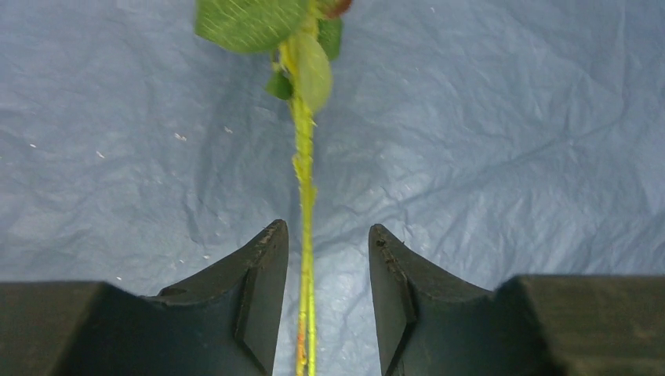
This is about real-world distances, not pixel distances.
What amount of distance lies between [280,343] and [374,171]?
0.125 meters

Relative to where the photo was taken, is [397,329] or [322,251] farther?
[322,251]

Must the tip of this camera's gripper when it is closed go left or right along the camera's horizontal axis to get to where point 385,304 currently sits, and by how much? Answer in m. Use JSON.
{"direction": "right", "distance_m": 0.018}

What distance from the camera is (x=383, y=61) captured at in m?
0.195

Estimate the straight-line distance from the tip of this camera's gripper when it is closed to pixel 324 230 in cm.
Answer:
5.8

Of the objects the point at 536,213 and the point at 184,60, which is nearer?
the point at 184,60

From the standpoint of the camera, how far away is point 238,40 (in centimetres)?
11.5

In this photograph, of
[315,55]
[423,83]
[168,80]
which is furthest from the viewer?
[423,83]

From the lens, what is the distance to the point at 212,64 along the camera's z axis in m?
0.180

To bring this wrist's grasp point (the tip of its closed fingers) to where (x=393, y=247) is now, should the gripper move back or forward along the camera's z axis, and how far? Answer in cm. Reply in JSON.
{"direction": "back", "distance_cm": 4.0}

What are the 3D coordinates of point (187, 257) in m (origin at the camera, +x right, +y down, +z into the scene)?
(-0.084, 0.039, 0.195)

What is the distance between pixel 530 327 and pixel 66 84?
21.3 centimetres

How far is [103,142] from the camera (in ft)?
0.570

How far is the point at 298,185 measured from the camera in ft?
0.652

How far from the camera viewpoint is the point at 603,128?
0.225 m

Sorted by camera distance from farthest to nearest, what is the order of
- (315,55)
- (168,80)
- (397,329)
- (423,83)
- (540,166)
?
(540,166), (423,83), (168,80), (315,55), (397,329)

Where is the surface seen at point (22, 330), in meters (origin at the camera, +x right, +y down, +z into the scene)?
(-0.029, 0.013, 0.031)

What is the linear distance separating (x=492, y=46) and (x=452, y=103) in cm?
4.1

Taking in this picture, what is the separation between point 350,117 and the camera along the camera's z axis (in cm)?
19.8

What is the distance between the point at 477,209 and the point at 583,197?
78mm

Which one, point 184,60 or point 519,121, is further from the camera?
point 519,121

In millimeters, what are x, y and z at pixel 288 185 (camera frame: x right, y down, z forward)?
(-25, -3, 198)

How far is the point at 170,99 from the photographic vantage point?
17.9cm

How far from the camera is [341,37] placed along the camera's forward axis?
0.188 m

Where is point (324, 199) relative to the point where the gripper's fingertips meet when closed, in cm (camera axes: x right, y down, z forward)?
(-0.2, -1.2, 5.4)

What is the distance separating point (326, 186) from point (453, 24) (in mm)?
121
